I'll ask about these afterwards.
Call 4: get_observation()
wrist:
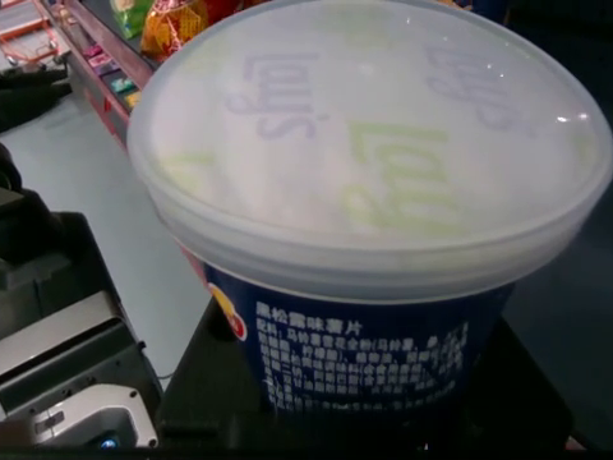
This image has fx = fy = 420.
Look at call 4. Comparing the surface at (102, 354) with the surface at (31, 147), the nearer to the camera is the surface at (102, 354).
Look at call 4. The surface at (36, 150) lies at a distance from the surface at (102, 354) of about 2477 mm.
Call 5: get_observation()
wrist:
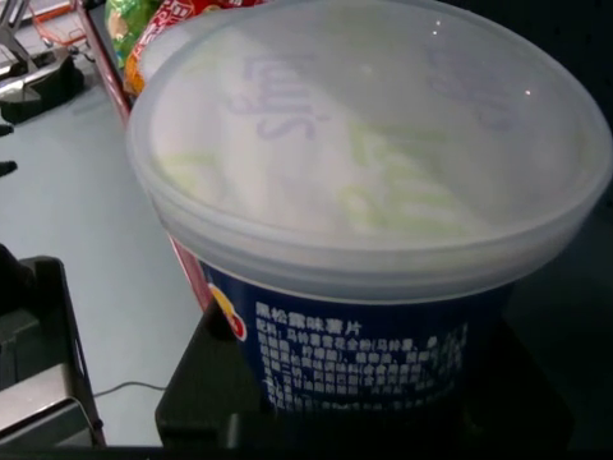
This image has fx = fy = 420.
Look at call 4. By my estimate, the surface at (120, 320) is 493 mm from the camera.
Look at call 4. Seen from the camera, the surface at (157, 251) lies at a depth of 1746 mm.
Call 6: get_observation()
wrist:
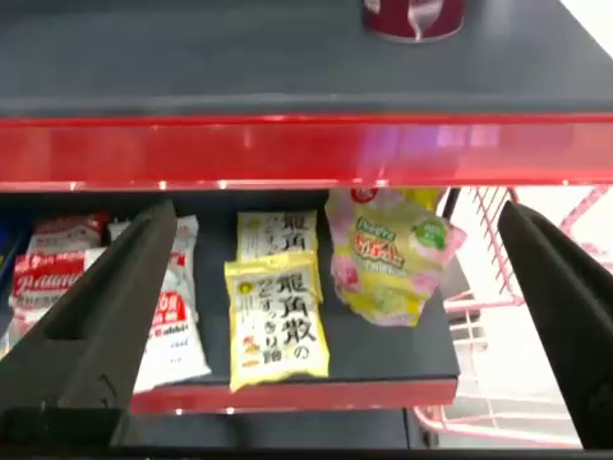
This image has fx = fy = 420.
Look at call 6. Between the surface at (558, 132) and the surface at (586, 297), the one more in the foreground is the surface at (586, 297).
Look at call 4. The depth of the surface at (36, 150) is 2447 mm.
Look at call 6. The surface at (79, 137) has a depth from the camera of 252 mm.
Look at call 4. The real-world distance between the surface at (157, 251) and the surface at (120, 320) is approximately 1318 mm.
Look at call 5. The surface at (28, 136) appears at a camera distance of 2517 mm.
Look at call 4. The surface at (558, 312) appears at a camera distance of 271 mm.
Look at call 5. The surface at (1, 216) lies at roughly 2016 mm from the camera.
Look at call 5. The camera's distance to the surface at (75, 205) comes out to 2003 mm.
